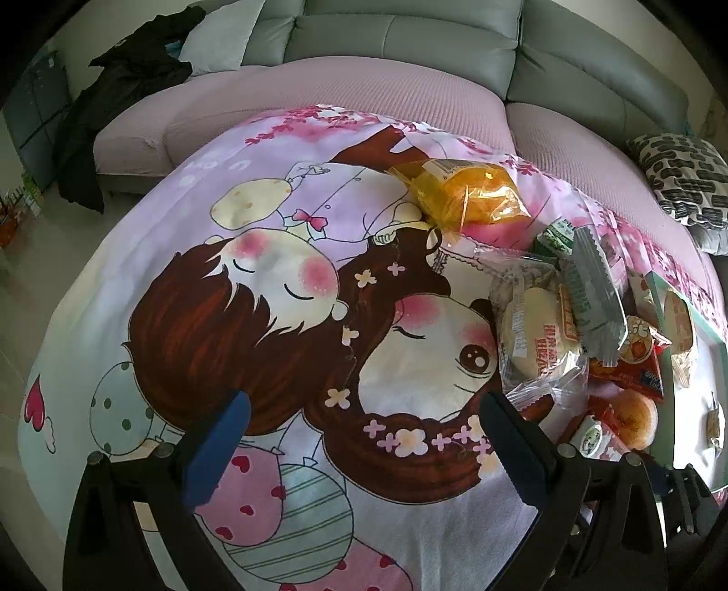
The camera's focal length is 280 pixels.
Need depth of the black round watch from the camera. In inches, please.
Not in this picture

